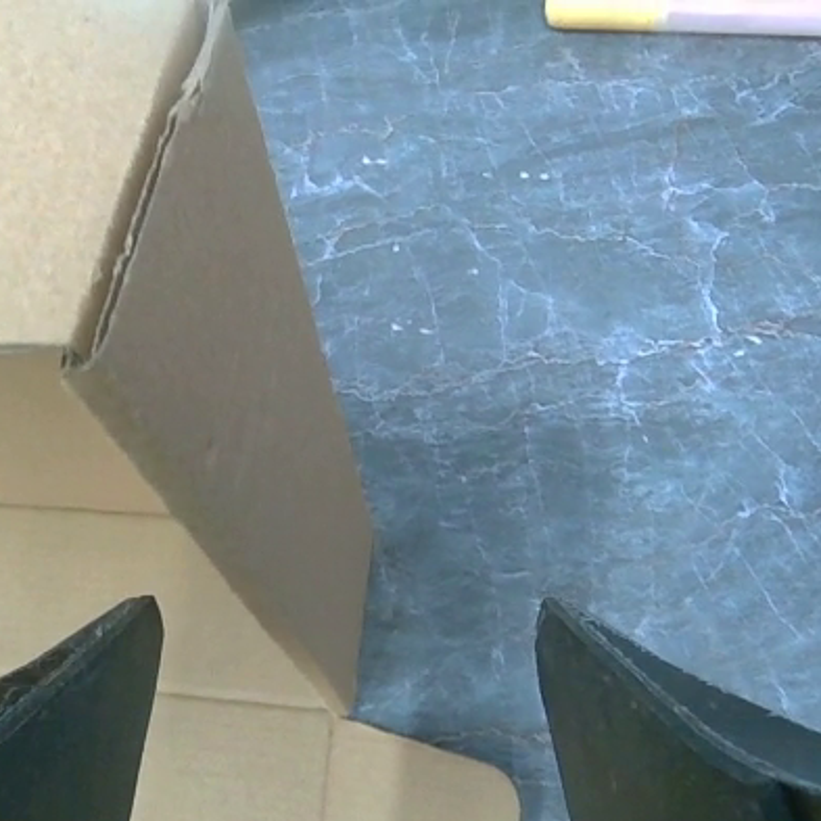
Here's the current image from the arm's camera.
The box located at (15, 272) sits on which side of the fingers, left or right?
left
